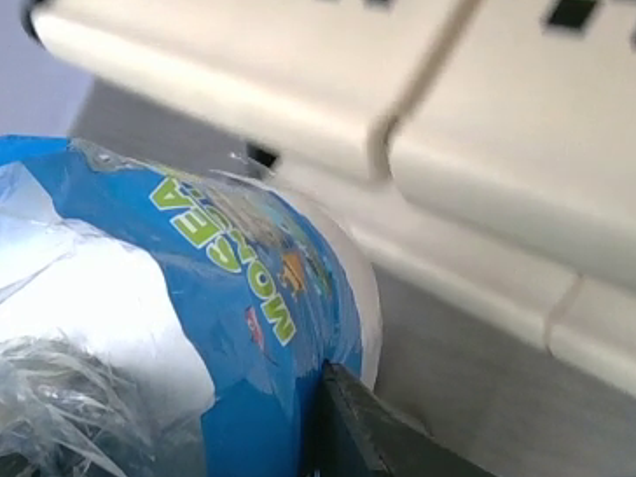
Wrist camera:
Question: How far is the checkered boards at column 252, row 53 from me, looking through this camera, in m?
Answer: ~0.253 meters

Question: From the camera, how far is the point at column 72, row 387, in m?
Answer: ~0.098 meters

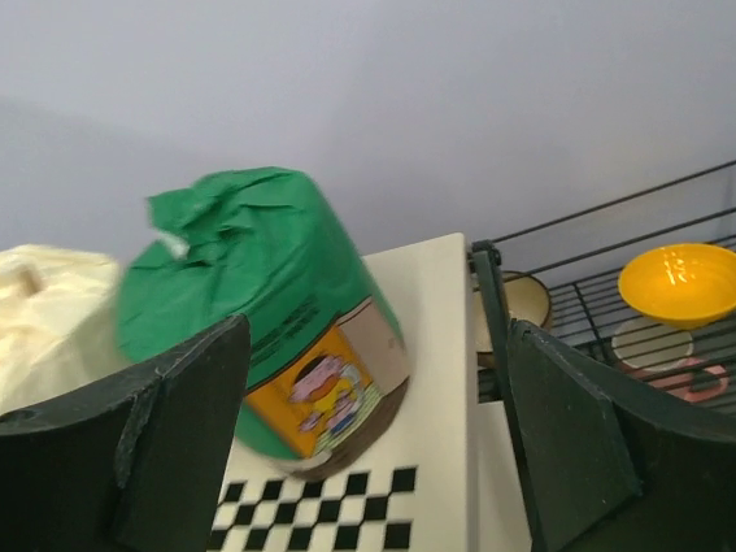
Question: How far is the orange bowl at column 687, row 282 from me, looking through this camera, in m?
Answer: ~0.555 meters

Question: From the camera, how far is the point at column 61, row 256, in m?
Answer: ~0.257 meters

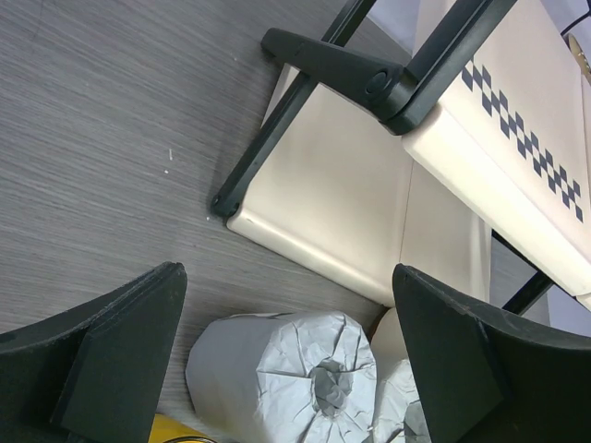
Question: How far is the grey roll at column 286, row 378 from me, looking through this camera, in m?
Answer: ~0.221 meters

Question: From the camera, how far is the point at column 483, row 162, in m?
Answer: ~0.191 meters

